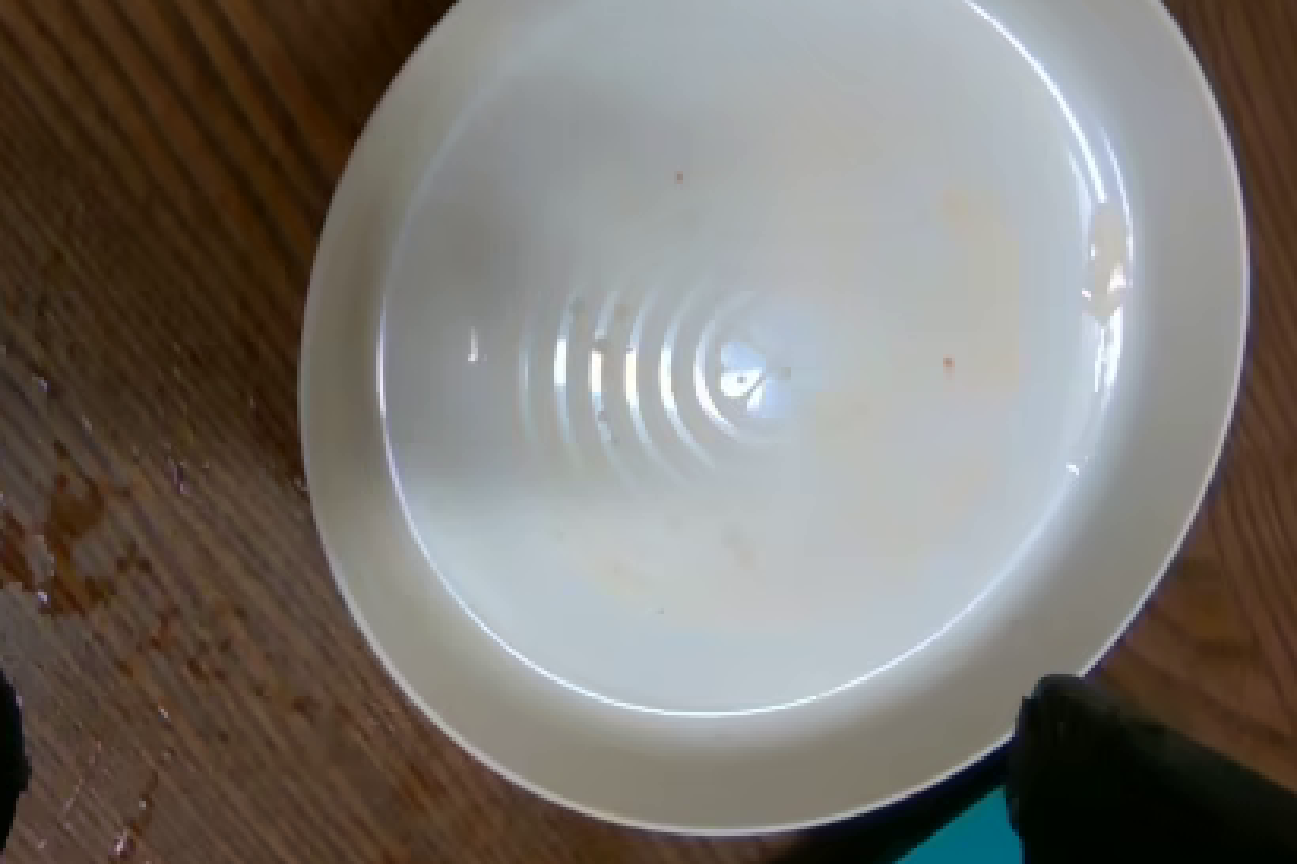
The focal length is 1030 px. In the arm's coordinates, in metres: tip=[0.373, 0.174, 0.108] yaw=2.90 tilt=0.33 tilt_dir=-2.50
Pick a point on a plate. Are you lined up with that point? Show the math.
Plate: pixel (782, 280)
Spot straight below the gripper: (393, 415)
Error right in the image ≈ 0.080 m
Error up in the image ≈ 0.025 m
Image right, in the arm's axes = (cos(yaw), sin(yaw)) = (cos(2.90), sin(2.90)) = (-0.971, 0.239)
Image up, in the arm's axes = (-sin(yaw), cos(yaw)) = (-0.239, -0.971)
Move = error right × image right + error up × image up = 0.080 × (-0.971, 0.239) + 0.025 × (-0.239, -0.971) = (-0.084, -0.005) m
New position = tip + move = (0.373, 0.174) + (-0.084, -0.005) = (0.289, 0.169) m
Distance to move = √((-0.084)² + (-0.005)²) = 0.084 m
Lined up (within 0.02 m)? 0.084 ≥ 0.02, so no
